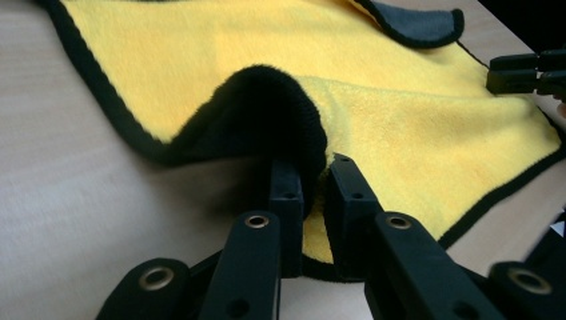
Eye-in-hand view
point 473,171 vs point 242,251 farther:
point 473,171
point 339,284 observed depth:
0.135 meters
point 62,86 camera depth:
0.144 meters
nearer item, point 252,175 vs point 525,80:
point 252,175
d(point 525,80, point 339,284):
0.298 meters
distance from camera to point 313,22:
0.240 meters
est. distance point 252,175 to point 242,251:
0.096 meters
